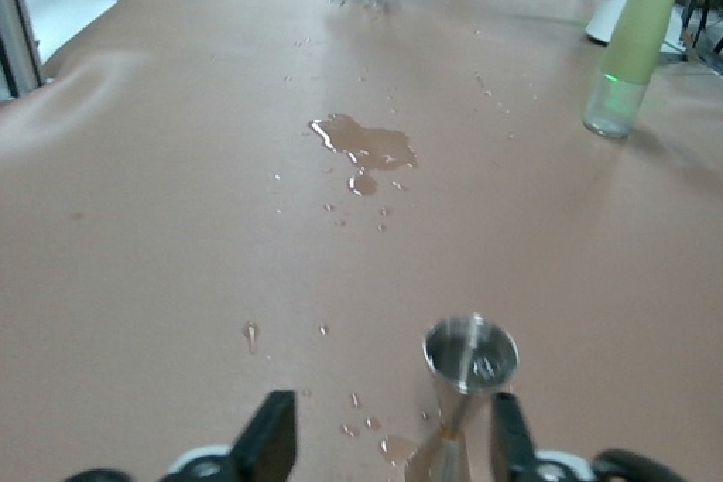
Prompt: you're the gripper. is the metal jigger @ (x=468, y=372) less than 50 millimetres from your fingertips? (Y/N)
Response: N.

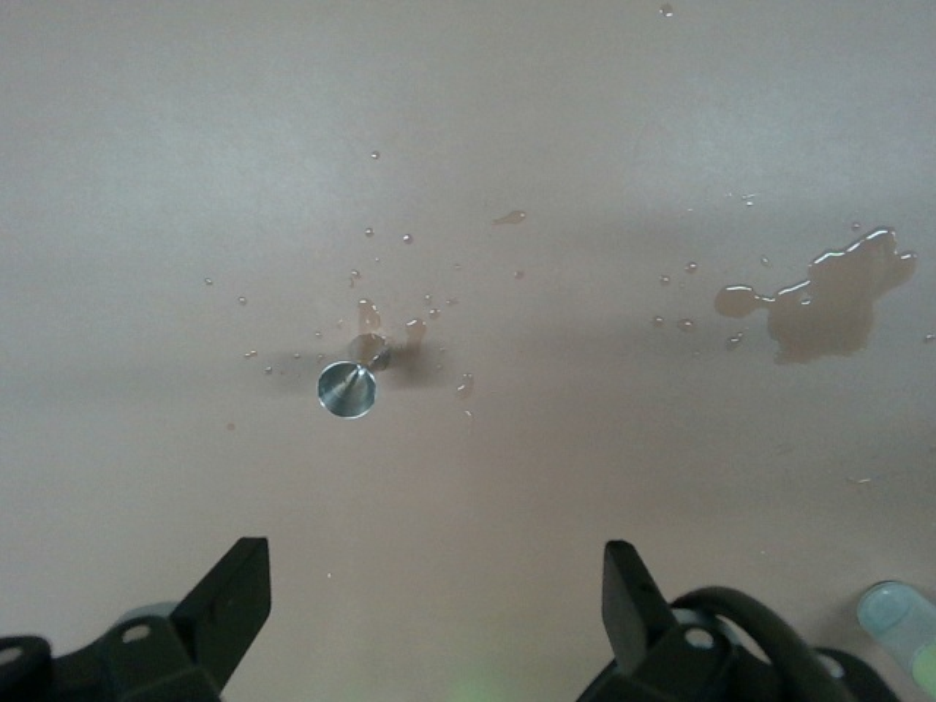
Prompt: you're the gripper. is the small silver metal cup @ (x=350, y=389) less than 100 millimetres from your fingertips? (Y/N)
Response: N.

